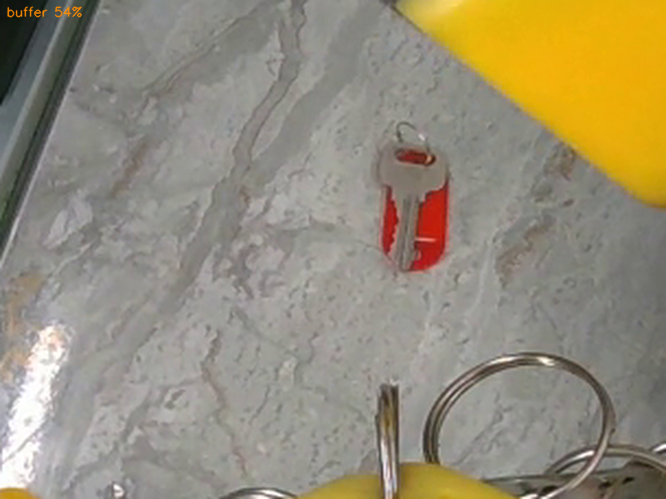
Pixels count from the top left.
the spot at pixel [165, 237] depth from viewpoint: 29.4 centimetres.
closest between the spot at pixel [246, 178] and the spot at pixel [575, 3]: The spot at pixel [575, 3].
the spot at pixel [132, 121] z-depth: 31.7 centimetres.
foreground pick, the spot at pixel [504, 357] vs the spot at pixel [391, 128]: The spot at pixel [504, 357].
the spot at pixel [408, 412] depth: 26.7 centimetres.
